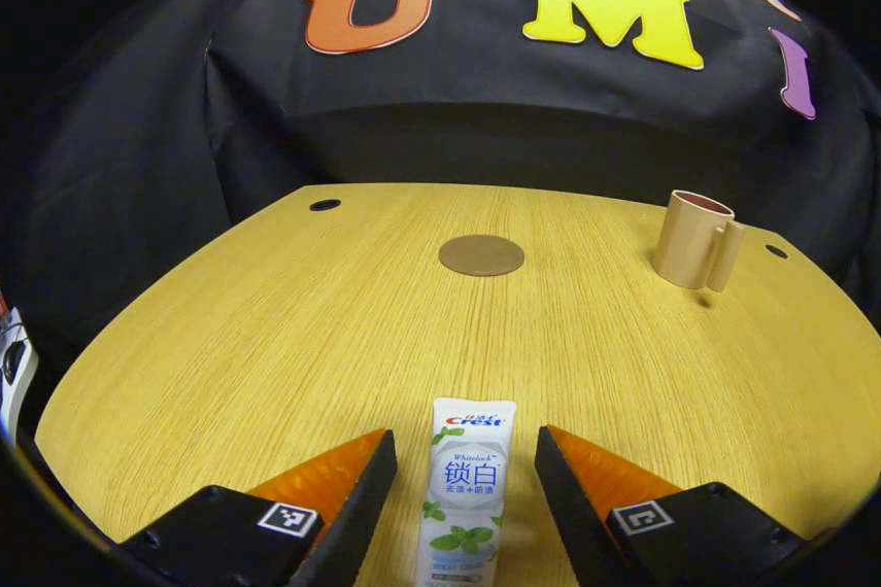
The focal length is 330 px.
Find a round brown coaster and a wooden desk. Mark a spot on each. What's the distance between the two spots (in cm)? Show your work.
Round brown coaster: at (481, 255), depth ≈ 36.1 cm
Wooden desk: at (279, 338), depth ≈ 23.9 cm
Gap in the image plane ≈ 19.4 cm
Depth gap = 36.1 - 23.9 = 12.2 cm
Straight-line distance = sqrt(gap in the image plane^2 + depth gap^2) = sqrt(19.4^2 + 12.2^2) = 22.9 cm
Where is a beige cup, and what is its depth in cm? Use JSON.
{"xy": [696, 240], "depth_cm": 27.0}
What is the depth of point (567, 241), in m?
0.402
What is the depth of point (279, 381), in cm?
20.2
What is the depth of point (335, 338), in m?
0.245
